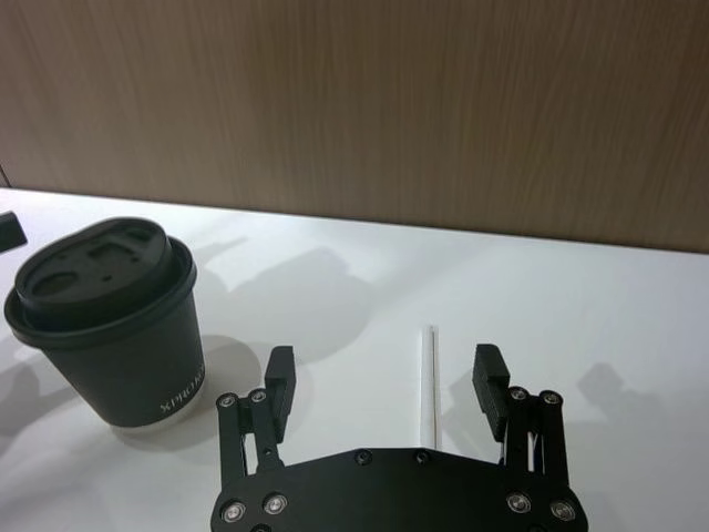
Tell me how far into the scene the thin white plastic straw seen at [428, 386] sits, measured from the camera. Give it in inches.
It's about 11.1 inches away.
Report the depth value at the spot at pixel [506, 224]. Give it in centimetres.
Roughly 42.2 centimetres.
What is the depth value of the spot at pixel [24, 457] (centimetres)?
24.9 centimetres, roughly.
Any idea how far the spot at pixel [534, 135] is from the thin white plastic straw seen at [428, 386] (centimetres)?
About 23.2 centimetres, straight-line.
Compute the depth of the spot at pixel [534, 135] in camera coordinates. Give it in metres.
Around 0.368 metres.
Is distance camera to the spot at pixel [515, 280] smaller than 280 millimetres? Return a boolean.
False
